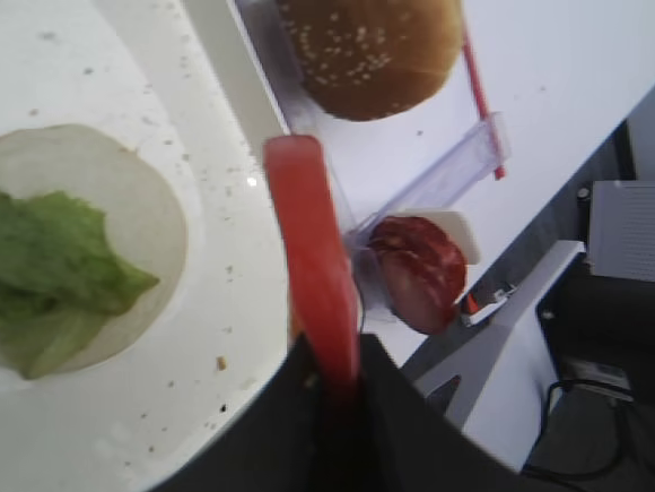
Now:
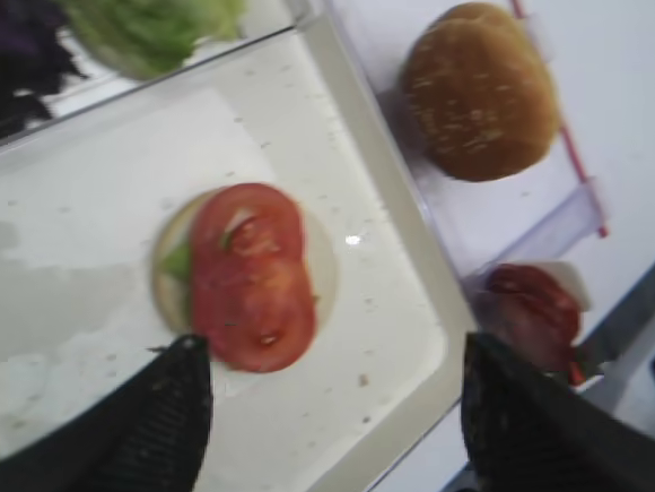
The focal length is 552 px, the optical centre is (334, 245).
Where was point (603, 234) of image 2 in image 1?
[500, 176]
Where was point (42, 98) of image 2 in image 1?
out of view
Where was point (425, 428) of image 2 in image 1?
hidden
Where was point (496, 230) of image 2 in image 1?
[383, 176]
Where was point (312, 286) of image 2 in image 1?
[149, 260]
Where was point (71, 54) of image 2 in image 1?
out of view
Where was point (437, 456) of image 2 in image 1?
hidden
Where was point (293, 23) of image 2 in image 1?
out of view
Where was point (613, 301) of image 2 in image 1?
[507, 245]
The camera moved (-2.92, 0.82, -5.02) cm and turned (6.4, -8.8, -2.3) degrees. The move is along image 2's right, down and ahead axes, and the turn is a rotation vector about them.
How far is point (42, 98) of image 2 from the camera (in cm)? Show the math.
In image 1: out of view, so can't triangulate
Depth ≈ 23.0 cm
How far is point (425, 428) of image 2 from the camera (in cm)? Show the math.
In image 1: hidden, so can't triangulate
Depth ≈ 32.1 cm
